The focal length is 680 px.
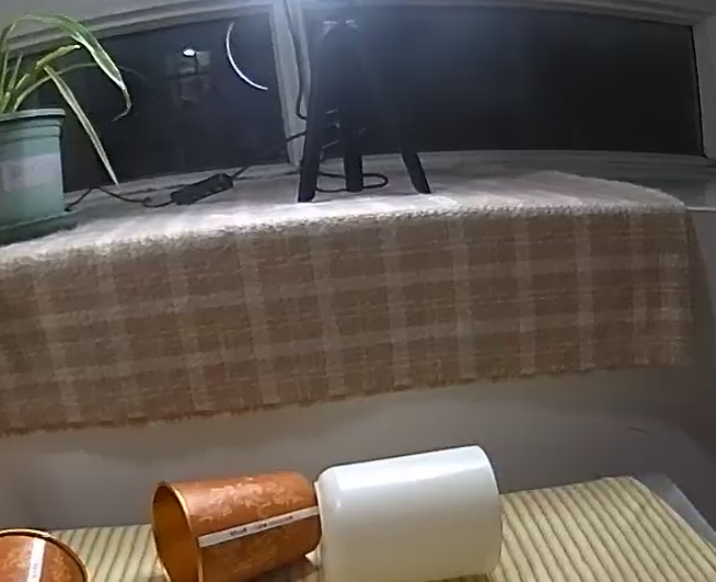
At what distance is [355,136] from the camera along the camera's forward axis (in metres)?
0.588

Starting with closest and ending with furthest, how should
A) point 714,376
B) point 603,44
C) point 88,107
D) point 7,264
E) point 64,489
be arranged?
point 7,264
point 64,489
point 714,376
point 88,107
point 603,44

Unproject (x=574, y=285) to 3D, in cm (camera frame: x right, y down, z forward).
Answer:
(16.1, -0.9, 48.4)

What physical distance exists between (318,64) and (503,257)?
0.218 m

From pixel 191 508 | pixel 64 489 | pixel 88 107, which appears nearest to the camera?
pixel 191 508

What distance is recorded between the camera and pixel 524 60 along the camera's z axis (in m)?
1.252

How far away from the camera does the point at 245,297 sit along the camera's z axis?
1.480 feet

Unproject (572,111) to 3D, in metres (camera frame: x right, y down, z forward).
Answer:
(0.439, -0.370, 1.286)

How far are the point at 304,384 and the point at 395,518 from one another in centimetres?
15.6

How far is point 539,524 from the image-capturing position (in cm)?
41.5

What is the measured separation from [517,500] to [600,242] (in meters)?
0.195

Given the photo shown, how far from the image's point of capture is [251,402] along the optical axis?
46.7cm

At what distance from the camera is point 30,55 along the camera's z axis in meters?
1.097

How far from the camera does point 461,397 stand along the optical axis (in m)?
0.495

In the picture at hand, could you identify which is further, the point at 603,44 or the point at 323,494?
the point at 603,44

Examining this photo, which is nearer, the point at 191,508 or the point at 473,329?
the point at 191,508

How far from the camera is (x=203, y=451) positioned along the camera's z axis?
1.548ft

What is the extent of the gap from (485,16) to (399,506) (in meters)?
1.119

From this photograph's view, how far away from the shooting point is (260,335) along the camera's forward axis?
0.458m

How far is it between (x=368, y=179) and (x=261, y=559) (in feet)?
1.375

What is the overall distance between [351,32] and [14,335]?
361 millimetres

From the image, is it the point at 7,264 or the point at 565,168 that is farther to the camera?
the point at 565,168

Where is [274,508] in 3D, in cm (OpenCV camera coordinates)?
(-4.5, 12.0, 35.8)
